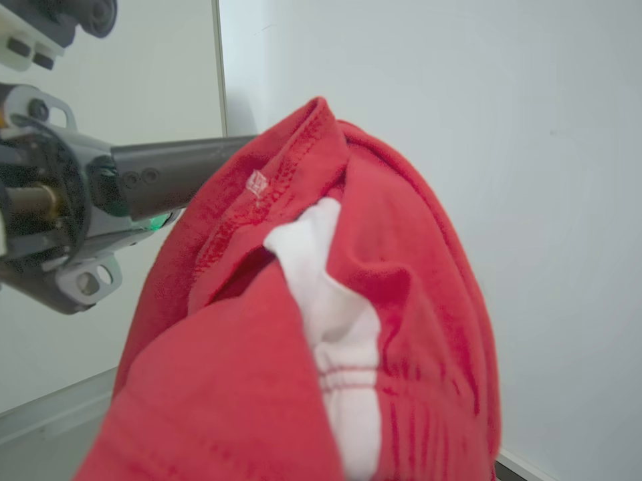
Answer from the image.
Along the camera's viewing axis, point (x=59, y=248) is 9.5 cm out.
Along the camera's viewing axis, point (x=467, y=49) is 50.5 cm out.
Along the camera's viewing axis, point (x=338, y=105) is 70.9 cm out.
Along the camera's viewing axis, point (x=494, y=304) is 55.0 cm out.
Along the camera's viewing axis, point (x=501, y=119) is 49.0 cm out.
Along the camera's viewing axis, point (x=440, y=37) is 52.9 cm out.
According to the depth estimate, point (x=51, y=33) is 11.3 cm from the camera.
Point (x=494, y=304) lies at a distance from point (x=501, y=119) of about 29.1 cm.
